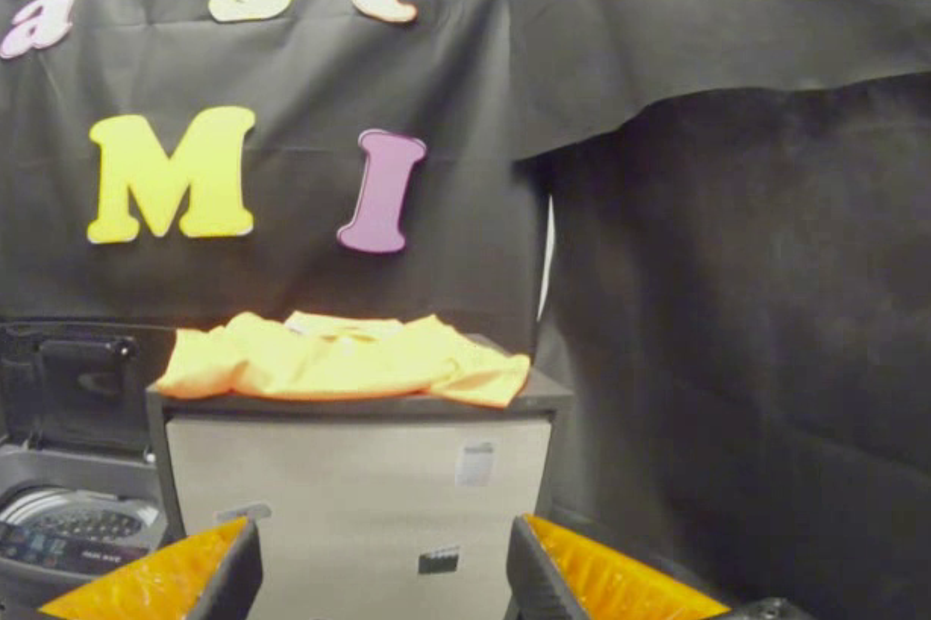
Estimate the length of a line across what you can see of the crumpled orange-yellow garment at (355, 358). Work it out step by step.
Real size ~ 33.4 cm
Edge pixels: (171, 353), (529, 364)
Size in pixels = sqrt((529 - 171)**2 + (364 - 353)**2) = 358 px
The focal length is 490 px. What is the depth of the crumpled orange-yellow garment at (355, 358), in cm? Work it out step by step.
Distance from the camera = focal length * real size / size in pixels = 490 * 33.4 / 358 = 45.7 cm
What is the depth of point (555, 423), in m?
0.43
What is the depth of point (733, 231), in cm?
51.6
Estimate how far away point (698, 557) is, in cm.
56.5
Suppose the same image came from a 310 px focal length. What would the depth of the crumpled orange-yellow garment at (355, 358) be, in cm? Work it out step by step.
Distance from the camera = focal length * real size / size in pixels = 310 * 33.4 / 358 = 28.9 cm
